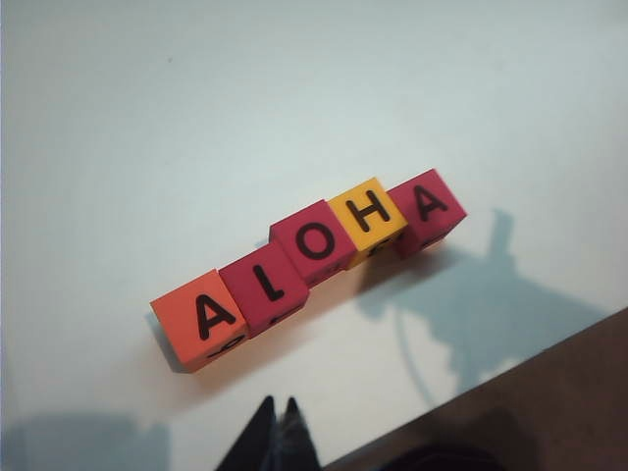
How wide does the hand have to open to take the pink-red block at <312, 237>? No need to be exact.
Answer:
about 2in
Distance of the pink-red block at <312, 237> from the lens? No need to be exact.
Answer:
about 14in
